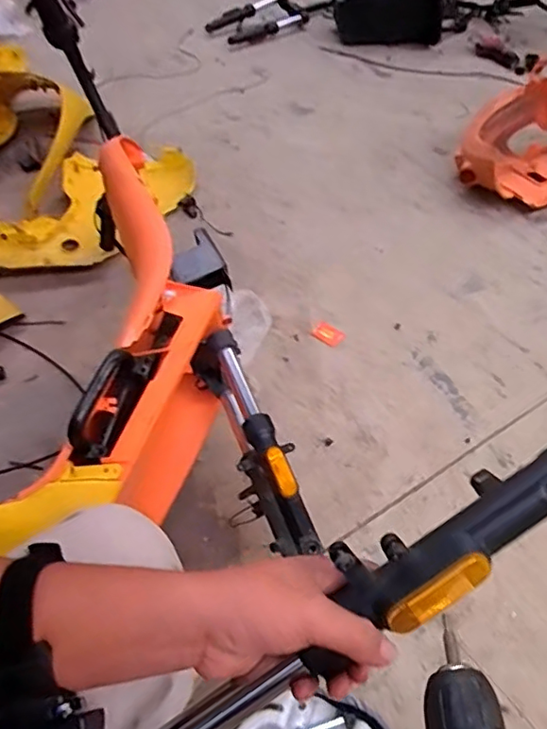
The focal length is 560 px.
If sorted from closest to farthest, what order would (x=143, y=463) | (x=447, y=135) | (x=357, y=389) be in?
(x=143, y=463), (x=357, y=389), (x=447, y=135)

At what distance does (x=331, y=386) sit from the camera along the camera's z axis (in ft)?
3.685

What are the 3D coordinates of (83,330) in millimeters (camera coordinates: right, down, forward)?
(-412, -68, 1281)

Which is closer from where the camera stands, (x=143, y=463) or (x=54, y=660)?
(x=54, y=660)

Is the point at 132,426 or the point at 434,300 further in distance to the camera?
the point at 434,300

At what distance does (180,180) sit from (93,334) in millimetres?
516

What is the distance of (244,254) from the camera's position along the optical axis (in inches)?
53.92

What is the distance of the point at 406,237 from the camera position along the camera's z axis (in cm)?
140.5

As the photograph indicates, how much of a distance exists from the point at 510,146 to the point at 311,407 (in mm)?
1085

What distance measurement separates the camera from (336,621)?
0.309m

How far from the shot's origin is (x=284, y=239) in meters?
1.442

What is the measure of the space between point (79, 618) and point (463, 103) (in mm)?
1898

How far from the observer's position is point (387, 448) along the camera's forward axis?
1.017 meters

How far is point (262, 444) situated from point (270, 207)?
0.966 m

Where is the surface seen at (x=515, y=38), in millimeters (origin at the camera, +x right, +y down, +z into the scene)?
(887, -1181, 2097)

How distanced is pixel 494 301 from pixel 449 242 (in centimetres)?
21.2

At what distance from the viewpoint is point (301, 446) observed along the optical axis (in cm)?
102.7

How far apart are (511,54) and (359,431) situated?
1737 mm

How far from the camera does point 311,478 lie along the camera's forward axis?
99.5 cm

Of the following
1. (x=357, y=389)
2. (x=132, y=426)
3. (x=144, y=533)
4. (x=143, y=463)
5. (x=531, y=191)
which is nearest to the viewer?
(x=144, y=533)

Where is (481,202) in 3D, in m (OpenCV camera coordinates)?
(0.545, -0.418, 1.468)

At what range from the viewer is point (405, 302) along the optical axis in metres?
1.264

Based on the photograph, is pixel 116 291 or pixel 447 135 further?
pixel 447 135
